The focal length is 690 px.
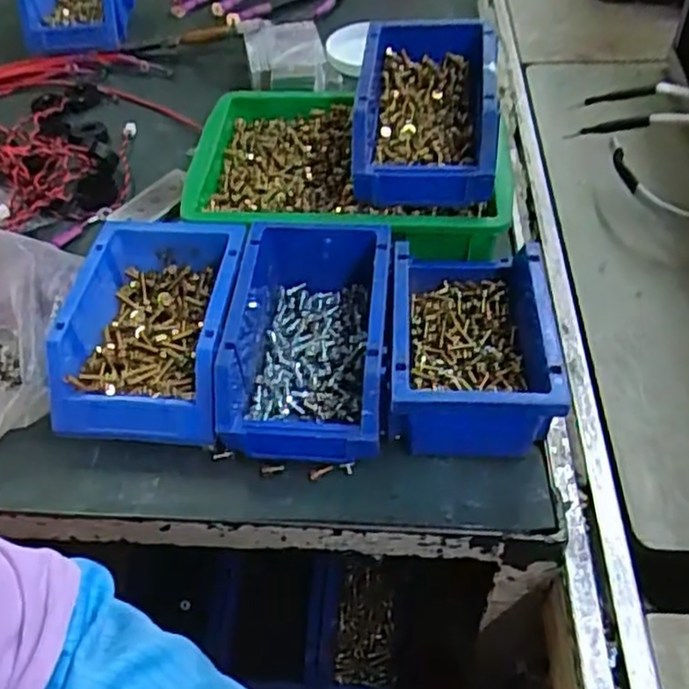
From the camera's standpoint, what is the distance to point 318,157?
23.67 inches

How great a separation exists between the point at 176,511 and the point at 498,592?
0.223 meters

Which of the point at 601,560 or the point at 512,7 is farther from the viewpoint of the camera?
the point at 512,7

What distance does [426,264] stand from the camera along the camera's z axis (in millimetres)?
526

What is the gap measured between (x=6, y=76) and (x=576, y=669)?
2.686 ft

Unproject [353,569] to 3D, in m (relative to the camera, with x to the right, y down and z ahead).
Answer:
(0.011, 0.257, 0.789)

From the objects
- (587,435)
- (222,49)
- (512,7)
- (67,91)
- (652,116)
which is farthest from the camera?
(512,7)

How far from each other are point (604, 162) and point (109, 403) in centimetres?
49.4

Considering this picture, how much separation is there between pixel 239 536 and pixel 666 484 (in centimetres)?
28.2

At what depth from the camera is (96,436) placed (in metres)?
0.449

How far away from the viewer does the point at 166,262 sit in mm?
525

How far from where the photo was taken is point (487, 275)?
20.46 inches

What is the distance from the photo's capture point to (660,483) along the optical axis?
0.459 meters

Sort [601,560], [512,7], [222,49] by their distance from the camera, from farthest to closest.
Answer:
[512,7]
[222,49]
[601,560]

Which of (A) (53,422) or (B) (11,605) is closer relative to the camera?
(B) (11,605)

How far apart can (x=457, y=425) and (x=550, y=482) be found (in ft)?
0.235

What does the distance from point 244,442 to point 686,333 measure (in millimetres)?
357

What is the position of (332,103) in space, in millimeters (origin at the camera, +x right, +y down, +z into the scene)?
(-11, -218, 624)

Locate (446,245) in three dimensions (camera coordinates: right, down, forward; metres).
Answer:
(0.077, -0.074, 0.520)

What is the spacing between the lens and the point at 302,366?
496 millimetres

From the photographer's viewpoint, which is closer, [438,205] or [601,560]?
[601,560]

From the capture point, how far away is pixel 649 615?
40.3 cm

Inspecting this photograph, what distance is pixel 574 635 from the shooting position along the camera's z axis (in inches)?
15.83
